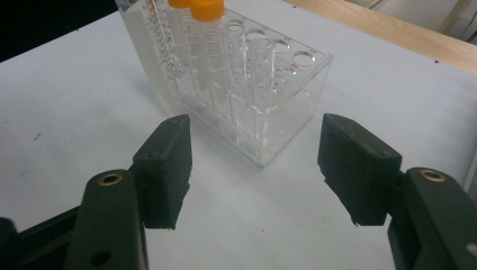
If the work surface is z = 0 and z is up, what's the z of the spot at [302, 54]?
7.0 cm
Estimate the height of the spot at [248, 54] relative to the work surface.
7.0 cm
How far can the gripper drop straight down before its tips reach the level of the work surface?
9.6 cm
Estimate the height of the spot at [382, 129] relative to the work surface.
0.0 cm
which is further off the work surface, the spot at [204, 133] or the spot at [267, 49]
the spot at [267, 49]
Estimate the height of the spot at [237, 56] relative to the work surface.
6.9 cm
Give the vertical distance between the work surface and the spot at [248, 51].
7.0 cm
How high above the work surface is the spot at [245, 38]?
6.9 cm
